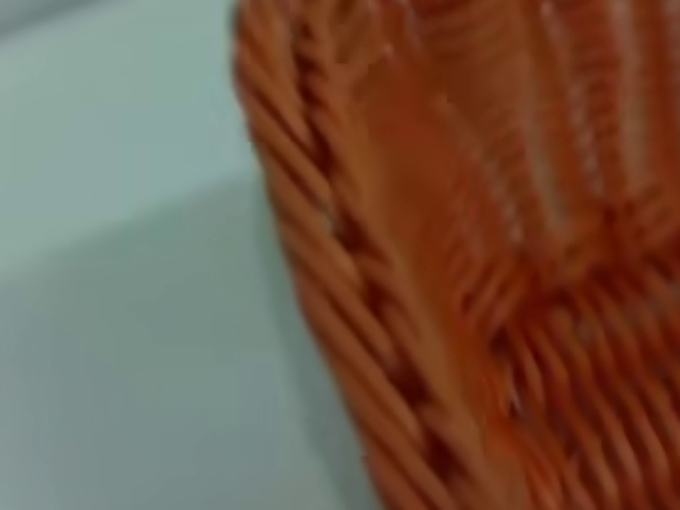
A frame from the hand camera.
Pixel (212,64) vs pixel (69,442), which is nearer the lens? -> pixel (69,442)
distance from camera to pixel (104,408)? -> approx. 13.4 in
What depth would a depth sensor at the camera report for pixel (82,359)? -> approx. 13.7 in
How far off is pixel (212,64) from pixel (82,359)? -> approx. 3.7 in
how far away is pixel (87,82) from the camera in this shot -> approx. 15.6 in
